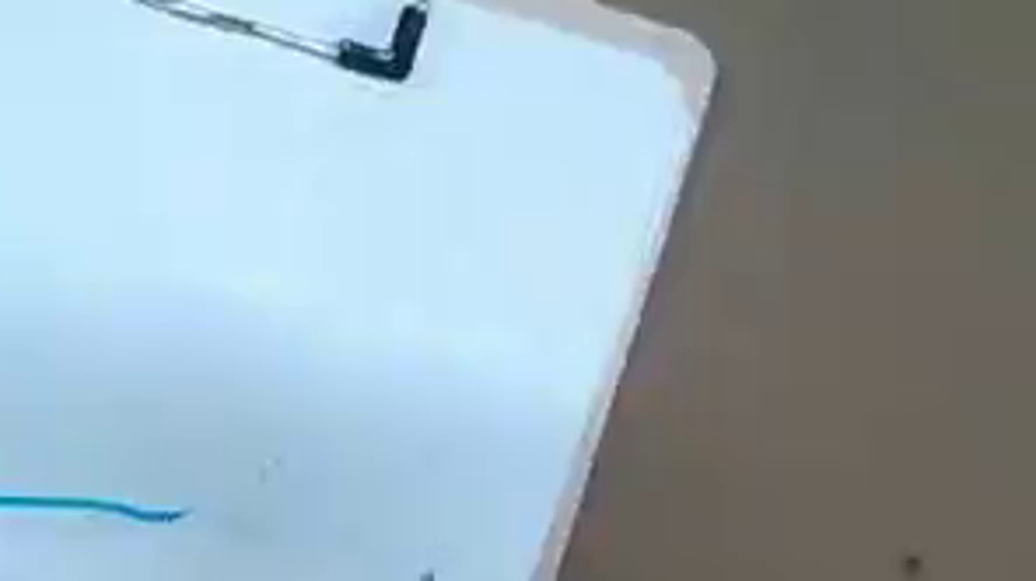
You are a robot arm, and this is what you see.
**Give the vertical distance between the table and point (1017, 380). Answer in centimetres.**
0.0

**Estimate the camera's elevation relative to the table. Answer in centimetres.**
29.8

